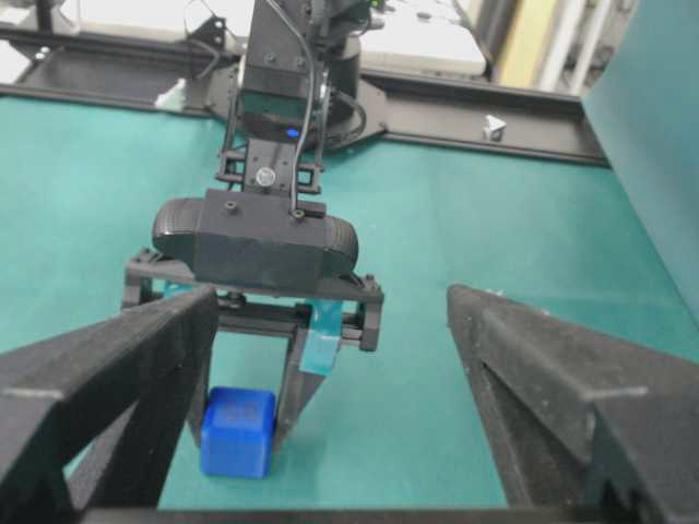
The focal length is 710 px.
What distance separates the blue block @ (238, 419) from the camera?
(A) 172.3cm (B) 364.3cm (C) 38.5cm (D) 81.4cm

C

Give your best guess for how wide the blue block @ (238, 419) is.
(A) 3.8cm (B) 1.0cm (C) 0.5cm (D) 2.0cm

A

